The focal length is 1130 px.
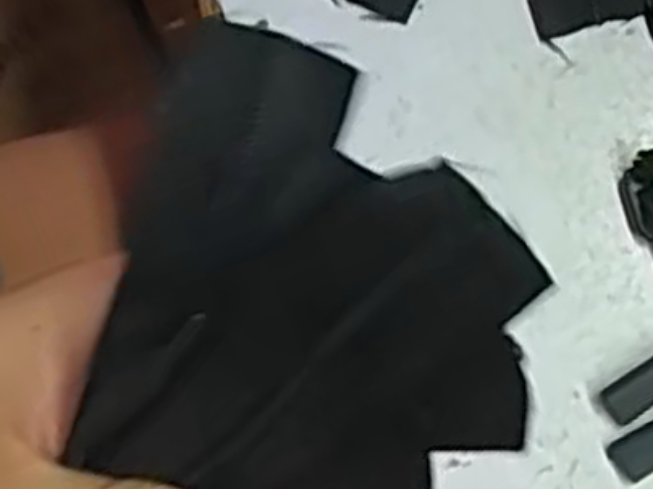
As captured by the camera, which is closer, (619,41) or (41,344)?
(41,344)

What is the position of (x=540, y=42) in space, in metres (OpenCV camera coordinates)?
(0.050, -0.047, 0.261)

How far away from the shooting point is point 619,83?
258mm

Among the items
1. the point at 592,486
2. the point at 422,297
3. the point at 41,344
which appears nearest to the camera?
the point at 422,297

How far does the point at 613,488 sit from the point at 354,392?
0.101 metres

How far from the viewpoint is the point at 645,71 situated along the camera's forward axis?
258mm

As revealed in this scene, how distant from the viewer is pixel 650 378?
0.771ft

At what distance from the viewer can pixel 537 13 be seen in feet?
0.858

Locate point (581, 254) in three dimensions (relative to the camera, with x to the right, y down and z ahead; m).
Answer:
(0.057, 0.002, 0.249)

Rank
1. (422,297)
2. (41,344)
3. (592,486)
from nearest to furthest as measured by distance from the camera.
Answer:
(422,297), (41,344), (592,486)

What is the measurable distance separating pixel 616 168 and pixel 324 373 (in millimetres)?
120

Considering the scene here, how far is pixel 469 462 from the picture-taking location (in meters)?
0.241

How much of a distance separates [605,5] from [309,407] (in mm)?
141

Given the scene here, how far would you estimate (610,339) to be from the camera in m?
0.245

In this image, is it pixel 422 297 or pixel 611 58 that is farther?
pixel 611 58

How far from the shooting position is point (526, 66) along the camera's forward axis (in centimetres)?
26.0

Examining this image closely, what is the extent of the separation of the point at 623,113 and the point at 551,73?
0.019m

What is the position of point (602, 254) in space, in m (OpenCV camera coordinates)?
(0.061, 0.002, 0.248)

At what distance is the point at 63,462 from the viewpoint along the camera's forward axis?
0.640 feet

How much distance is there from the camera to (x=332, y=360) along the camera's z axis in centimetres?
15.7

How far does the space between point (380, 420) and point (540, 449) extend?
0.088m

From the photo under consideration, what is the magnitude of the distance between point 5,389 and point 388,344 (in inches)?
2.87

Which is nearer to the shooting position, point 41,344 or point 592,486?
point 41,344
